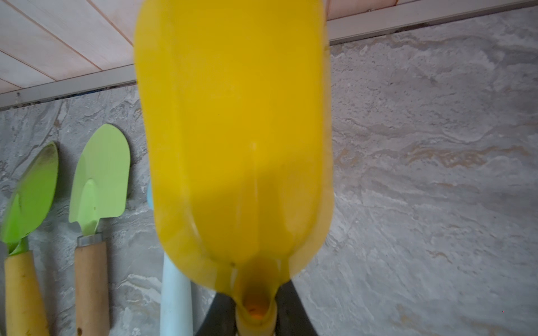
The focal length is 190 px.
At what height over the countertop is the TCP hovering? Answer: 63 millimeters
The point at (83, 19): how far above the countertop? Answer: 36 millimeters
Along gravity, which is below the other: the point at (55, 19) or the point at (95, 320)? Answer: the point at (95, 320)
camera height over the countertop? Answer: 162 millimeters
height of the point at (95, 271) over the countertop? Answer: 17 millimeters
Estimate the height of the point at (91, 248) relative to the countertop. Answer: 20 millimeters
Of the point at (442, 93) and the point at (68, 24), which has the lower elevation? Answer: the point at (442, 93)
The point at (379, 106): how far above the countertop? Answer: 0 millimeters
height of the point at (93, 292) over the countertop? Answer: 18 millimeters
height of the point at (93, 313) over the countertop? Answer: 17 millimeters
